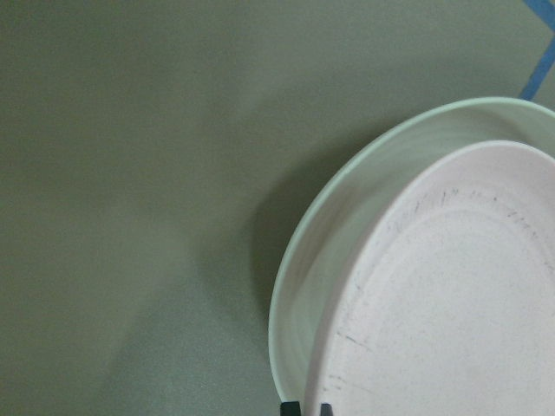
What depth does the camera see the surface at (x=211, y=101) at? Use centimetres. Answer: 18.0 centimetres
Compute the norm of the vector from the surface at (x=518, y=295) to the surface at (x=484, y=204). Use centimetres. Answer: 6.3 centimetres
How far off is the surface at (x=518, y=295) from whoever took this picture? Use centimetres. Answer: 22.6 centimetres
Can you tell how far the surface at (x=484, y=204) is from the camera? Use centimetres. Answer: 20.6 centimetres
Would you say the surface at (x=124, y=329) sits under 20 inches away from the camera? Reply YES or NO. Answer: YES
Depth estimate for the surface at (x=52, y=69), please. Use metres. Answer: 0.160 metres
